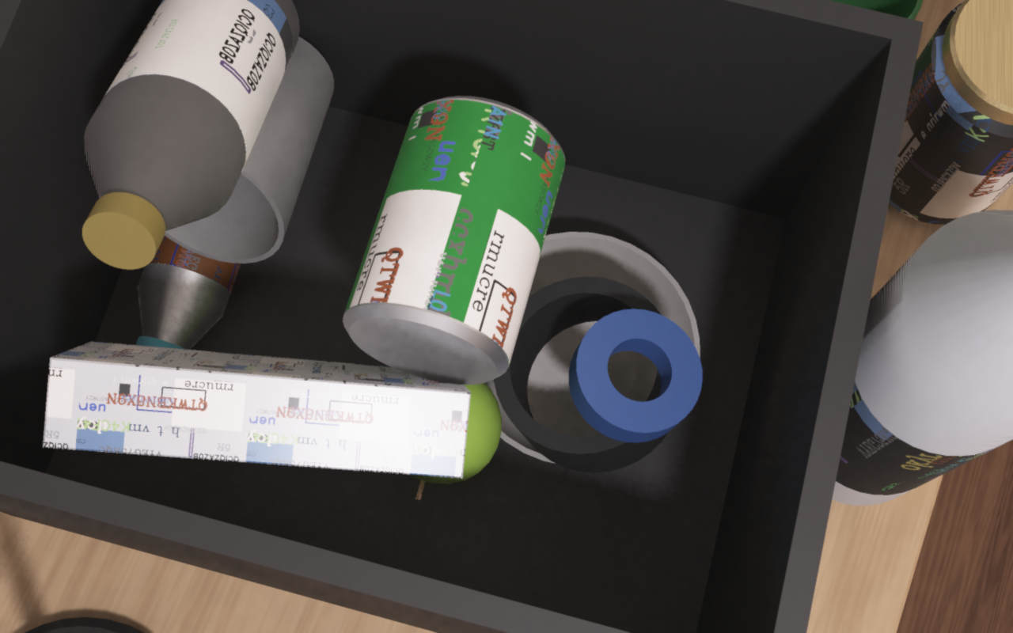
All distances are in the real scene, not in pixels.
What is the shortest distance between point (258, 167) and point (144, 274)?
0.402 feet

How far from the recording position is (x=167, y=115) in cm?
52.3

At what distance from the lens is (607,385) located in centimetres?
60.0

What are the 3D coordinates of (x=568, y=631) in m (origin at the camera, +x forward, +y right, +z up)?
(0.479, 0.024, -0.120)

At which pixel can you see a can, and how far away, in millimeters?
(457, 241), 519 millimeters

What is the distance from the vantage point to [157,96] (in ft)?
1.724

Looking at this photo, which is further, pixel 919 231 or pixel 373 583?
pixel 919 231

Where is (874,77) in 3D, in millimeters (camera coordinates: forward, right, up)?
(571, 167, 108)

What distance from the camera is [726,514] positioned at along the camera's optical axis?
27.06 inches

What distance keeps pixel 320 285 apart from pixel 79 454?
0.168 meters

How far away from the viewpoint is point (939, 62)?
64.9 centimetres

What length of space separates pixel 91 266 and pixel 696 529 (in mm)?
370

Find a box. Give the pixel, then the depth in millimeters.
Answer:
(254,410), 526 millimeters

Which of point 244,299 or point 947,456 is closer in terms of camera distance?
point 947,456

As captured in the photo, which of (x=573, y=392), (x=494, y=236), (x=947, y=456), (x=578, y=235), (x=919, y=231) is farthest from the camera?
(x=919, y=231)

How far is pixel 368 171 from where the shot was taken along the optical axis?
768 millimetres

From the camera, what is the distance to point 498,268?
0.524 metres

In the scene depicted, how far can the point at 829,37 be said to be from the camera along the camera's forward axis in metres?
0.564

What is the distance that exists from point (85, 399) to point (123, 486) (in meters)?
0.210
